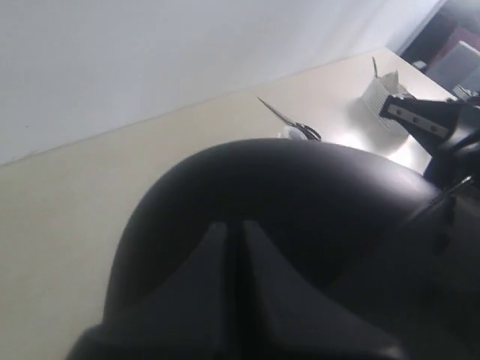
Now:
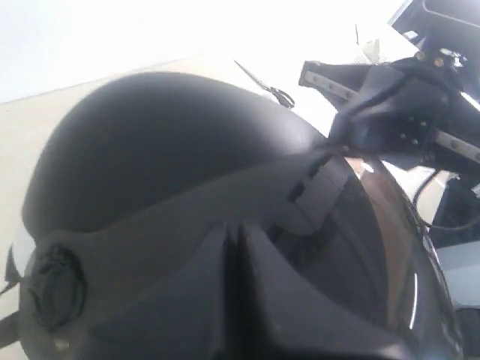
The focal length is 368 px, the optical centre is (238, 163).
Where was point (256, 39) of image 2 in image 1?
[277, 72]
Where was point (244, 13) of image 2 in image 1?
[268, 49]
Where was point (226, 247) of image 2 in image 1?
on the gripper
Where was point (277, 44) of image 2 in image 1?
[296, 76]
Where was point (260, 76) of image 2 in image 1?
[284, 108]
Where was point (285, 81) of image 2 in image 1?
[309, 112]
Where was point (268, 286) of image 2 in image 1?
on the gripper
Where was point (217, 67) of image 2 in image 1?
[242, 102]
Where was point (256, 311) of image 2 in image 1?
on the gripper
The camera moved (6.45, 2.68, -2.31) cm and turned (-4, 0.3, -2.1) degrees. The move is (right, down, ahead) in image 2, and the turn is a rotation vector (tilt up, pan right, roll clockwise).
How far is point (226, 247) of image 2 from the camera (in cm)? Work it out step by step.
In image 1: it moves with the camera, so can't triangulate
Estimated depth ≈ 9.7 cm
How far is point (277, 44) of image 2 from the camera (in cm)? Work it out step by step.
In image 1: (296, 76)
Lens distortion: small
With the camera's turn undone = (296, 76) rotated by (4, -0.3, 2.1) degrees = (299, 51)
Parallax in x = 299 − 277 = 22 px
Pixels from centre = 299 − 238 = 61 px
Depth = (focal length × move right − pixels from centre × move ahead) / parallax = (368 × 6.45 − 61 × (-2.31)) / 22 = (2373.6 − (-140.91)) / 22 = 2514.51 / 22 = 114.3 cm
